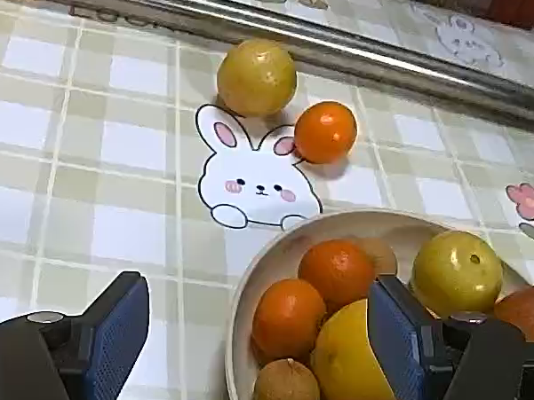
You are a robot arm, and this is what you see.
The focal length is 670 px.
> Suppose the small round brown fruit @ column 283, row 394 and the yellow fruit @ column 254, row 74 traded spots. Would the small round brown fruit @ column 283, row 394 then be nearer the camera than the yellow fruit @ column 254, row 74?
no
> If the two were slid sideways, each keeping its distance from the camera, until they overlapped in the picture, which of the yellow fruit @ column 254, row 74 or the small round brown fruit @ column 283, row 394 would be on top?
the small round brown fruit
